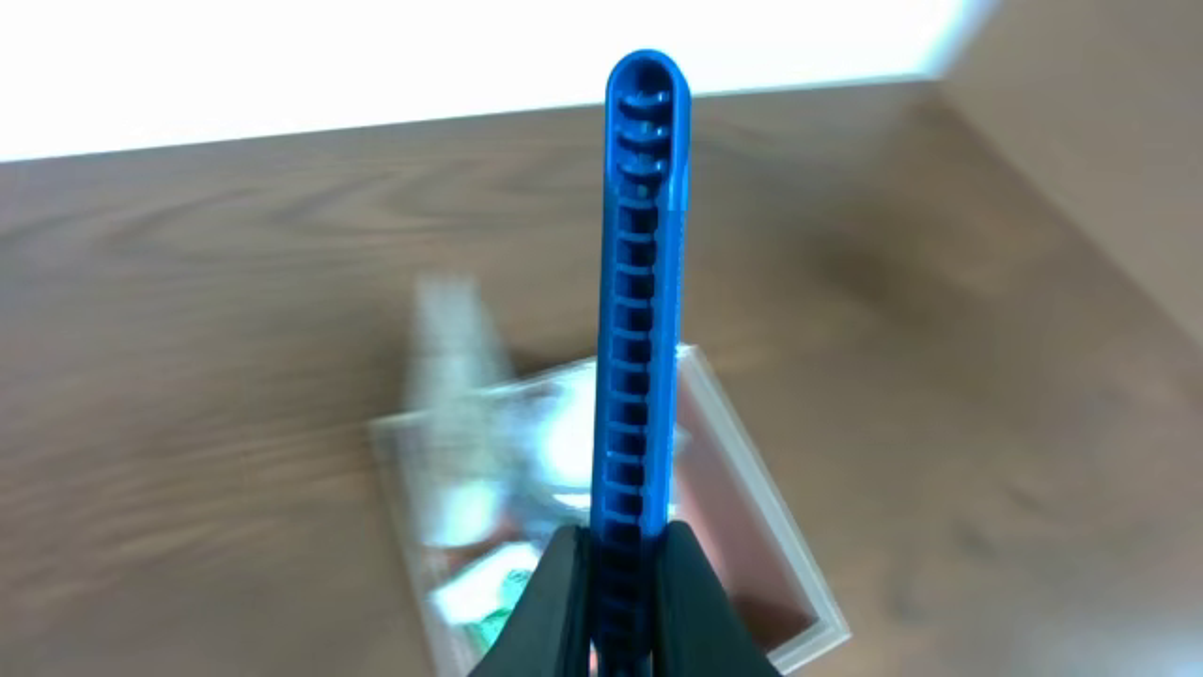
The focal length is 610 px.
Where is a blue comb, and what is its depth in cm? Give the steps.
Pixel: (645, 91)
Edges: (598, 362), (675, 365)
Size in the image = sqrt((675 - 598)^2 + (365 - 362)^2) = 77 px
Actual size ≈ 1.0 cm
Distance from the camera = focal length * actual size / size in the image = 610 * 1.0 / 77 = 7.9 cm
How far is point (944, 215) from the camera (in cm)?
72.3
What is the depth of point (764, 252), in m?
0.61
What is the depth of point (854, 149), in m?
0.76
